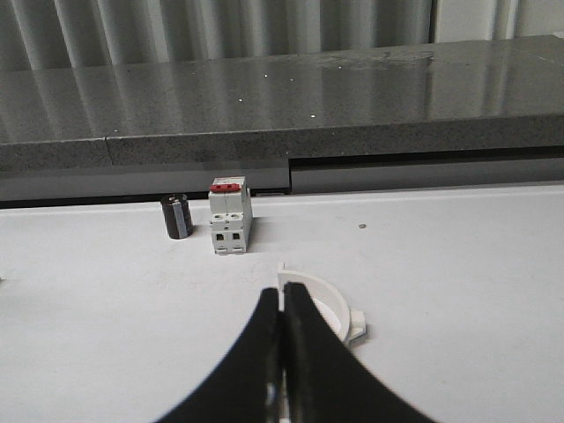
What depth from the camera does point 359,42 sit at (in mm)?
1048

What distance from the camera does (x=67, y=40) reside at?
107.9 centimetres

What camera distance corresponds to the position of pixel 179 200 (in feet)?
1.611

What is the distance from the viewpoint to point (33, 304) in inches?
16.49

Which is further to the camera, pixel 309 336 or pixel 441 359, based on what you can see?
pixel 441 359

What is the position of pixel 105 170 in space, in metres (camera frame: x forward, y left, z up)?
(0.582, 0.232, 0.041)

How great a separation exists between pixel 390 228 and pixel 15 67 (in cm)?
111.8

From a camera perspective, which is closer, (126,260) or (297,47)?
(126,260)

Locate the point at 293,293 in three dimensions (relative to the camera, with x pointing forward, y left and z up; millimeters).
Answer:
(108, -4, -23)

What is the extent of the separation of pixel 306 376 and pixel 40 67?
126.0cm

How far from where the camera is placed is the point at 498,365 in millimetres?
313

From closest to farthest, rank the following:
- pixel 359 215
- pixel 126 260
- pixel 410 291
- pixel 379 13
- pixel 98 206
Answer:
1. pixel 410 291
2. pixel 126 260
3. pixel 359 215
4. pixel 98 206
5. pixel 379 13

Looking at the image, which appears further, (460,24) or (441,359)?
(460,24)

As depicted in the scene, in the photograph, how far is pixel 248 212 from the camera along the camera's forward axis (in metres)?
0.496

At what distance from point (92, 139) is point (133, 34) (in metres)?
0.645

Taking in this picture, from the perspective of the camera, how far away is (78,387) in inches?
12.84

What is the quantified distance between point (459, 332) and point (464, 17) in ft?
2.963

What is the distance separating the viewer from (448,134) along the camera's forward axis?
518 millimetres

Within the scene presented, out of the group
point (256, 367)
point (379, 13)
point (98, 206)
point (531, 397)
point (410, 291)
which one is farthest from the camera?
point (379, 13)

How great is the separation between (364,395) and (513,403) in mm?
279

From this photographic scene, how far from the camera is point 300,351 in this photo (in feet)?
0.277

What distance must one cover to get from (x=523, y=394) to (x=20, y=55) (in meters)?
1.289

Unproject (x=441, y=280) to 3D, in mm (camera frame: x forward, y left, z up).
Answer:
(402, -149, -73)
